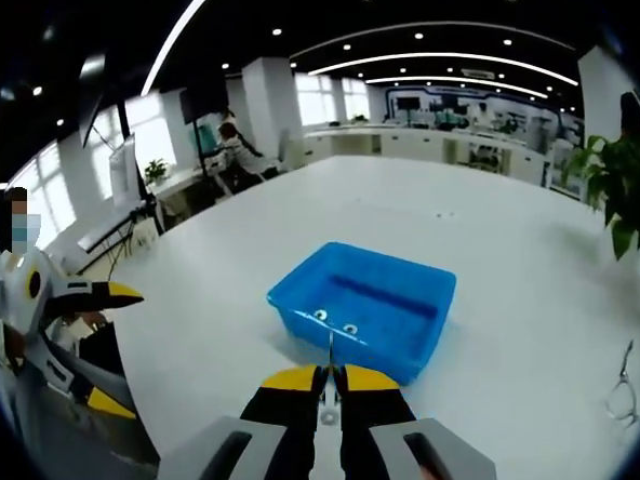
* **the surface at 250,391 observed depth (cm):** 18
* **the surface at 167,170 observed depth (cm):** 341
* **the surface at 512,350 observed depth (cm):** 16
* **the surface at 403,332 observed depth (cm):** 22
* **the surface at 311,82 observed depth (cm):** 486
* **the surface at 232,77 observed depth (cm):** 361
